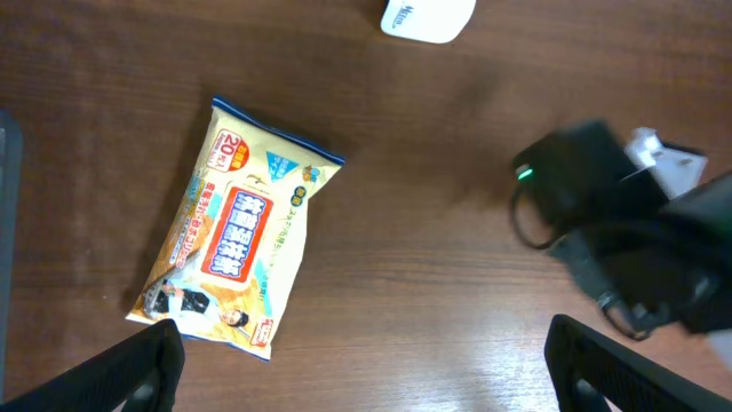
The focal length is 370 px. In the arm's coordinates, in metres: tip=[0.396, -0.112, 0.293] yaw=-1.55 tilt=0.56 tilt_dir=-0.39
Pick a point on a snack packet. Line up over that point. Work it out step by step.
Snack packet: at (227, 263)
Where the gripper would land: (295, 254)
Error right in the image ≈ -0.064 m
Error up in the image ≈ -0.008 m
Image right, in the arm's axes = (cos(yaw), sin(yaw)) = (cos(-1.55), sin(-1.55)) = (0.021, -1.000)
Image up, in the arm's axes = (-sin(yaw), cos(yaw)) = (1.000, 0.021)
Move = error right · image right + error up · image up = -0.064 · (0.021, -1.000) + (-0.008) · (1.000, 0.021) = (-0.009, 0.064) m
Target = tip + move = (0.396, -0.112) + (-0.009, 0.064) = (0.387, -0.048) m
Length of the move = √((-0.009)² + 0.064²) = 0.065 m
Already lined up (within 0.02 m)? 0.065 ≥ 0.02, so no
